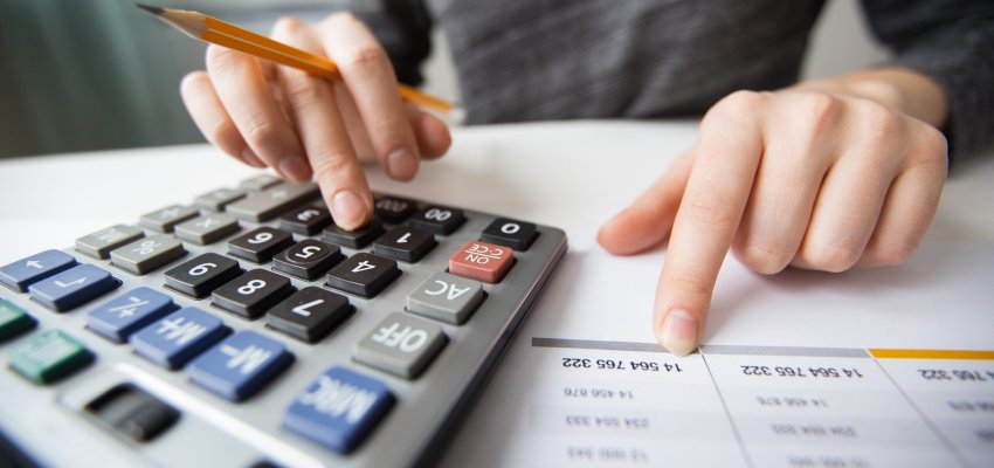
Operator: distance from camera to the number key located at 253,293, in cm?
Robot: 10.6 centimetres
